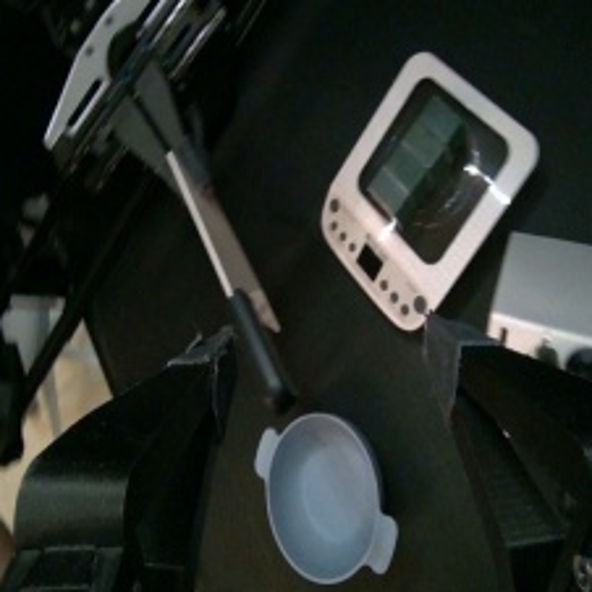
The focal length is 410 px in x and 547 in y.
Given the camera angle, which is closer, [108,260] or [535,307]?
[535,307]

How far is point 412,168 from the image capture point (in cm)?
37.9

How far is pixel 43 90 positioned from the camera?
678mm

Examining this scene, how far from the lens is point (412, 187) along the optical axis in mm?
377

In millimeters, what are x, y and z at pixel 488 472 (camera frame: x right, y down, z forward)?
(52, 36, 109)

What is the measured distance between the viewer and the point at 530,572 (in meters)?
0.098

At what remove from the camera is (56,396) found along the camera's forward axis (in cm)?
161.1

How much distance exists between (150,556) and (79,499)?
0.037 meters

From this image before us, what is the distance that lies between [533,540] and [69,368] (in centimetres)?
178.0

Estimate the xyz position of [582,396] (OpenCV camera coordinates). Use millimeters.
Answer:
(61, 16, 84)

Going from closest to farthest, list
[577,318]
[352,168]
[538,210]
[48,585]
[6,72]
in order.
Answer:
[48,585] → [577,318] → [538,210] → [352,168] → [6,72]

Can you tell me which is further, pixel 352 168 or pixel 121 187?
pixel 121 187

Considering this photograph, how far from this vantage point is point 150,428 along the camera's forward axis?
0.087 metres

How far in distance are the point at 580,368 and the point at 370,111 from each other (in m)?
0.319

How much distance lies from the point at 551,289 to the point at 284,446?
273 mm

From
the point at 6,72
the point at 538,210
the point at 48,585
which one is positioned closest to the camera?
the point at 48,585

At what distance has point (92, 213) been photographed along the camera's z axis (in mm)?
715

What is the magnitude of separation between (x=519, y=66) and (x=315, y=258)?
0.861 ft

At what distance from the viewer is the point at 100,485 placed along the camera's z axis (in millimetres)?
73

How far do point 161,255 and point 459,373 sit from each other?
1.855ft

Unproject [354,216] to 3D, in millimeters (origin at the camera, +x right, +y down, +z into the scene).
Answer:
(64, -65, 444)

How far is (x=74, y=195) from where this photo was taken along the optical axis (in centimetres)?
74.9
